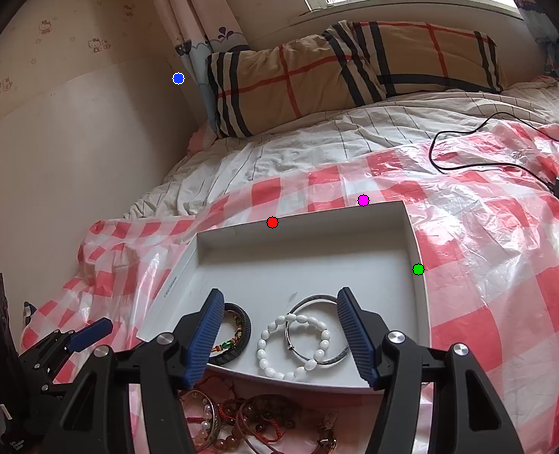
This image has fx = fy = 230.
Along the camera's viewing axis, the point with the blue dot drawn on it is 97.5 centimetres out.
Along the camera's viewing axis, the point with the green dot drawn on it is 16.6 centimetres out.
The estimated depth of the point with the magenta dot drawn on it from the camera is 30.8 centimetres.
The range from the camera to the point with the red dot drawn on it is 28.7 centimetres.
